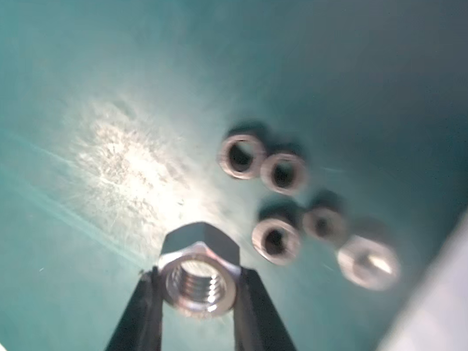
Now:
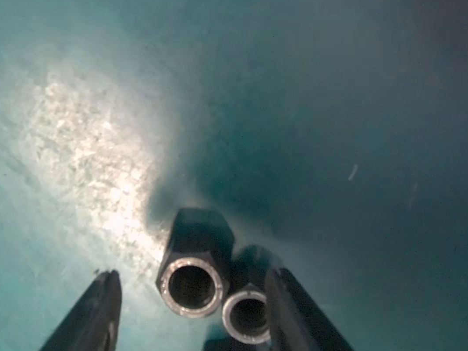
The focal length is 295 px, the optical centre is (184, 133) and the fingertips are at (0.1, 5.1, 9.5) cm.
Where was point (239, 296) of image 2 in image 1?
[275, 161]
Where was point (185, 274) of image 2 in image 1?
[235, 150]
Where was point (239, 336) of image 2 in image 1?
[279, 190]
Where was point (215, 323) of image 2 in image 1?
[261, 184]
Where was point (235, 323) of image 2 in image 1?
[274, 181]
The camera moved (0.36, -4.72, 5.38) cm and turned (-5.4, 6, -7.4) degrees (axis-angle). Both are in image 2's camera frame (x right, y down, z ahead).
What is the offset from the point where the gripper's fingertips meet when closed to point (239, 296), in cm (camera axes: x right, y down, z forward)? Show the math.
In image 1: (275, 161)
Lens distortion: small
With the camera's turn undone = (275, 161) rotated by (5.4, -6, 7.4) degrees = (239, 142)
Disparity in y = 142 - 296 = -154 px
Pixels from centre = 142 - 133 = 9 px
Depth = (focal length · move down - pixels from centre · move ahead) / disparity = (295 · (-4.72) - 9 · 5.38) / (-154) = (-1392.4 - 48.42) / (-154) = -1440.82 / (-154) = 9.4 cm
Right of the camera ≈ 1.7 cm
Down from the camera ≈ 4.8 cm
Offset = (right, down, depth) - fingertips = (1.7, 4.8, 9.4) - (0.1, 5.1, 9.5) = (1.6, -0.3, -0.1) cm
Would the fingertips close on that exact spot? yes
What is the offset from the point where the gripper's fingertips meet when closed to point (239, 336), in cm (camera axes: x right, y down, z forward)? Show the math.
In image 1: (279, 190)
Lens distortion: small
With the camera's turn undone = (279, 190) rotated by (5.4, -6, 7.4) degrees = (239, 170)
Disparity in y = 170 - 336 = -166 px
Pixels from centre = 170 - 133 = 37 px
Depth = (focal length · move down - pixels from centre · move ahead) / disparity = (295 · (-4.72) - 37 · 5.38) / (-166) = (-1392.4 - 199.06) / (-166) = -1591.46 / (-166) = 9.6 cm
Right of the camera ≈ 1.8 cm
Down from the camera ≈ 6.2 cm
Offset = (right, down, depth) - fingertips = (1.8, 6.2, 9.6) - (0.1, 5.1, 9.5) = (1.7, 1.1, 0.1) cm
Would the fingertips close on that exact spot? maybe
